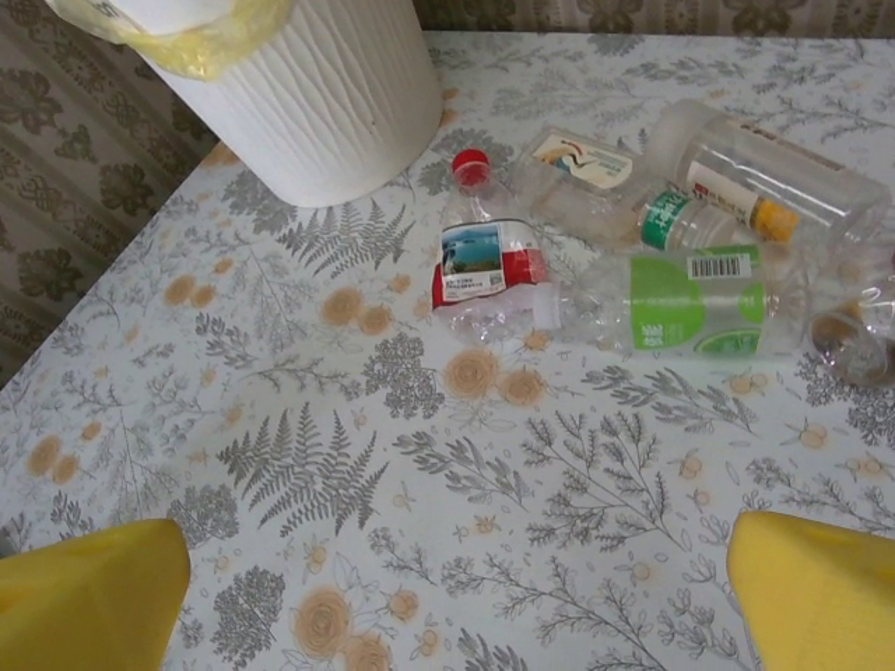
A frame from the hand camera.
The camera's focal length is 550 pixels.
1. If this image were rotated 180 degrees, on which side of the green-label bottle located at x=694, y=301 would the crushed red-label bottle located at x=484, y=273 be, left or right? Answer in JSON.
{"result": "right"}
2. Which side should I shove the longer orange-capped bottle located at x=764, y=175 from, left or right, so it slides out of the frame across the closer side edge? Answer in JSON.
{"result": "left"}
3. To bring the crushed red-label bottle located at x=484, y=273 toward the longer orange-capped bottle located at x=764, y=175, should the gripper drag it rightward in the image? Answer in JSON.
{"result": "yes"}
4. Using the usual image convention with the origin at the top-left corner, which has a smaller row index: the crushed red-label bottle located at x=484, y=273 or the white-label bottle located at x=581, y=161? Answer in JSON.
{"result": "the white-label bottle"}
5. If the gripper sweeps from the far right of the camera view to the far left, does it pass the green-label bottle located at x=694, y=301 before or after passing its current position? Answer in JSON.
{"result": "before"}
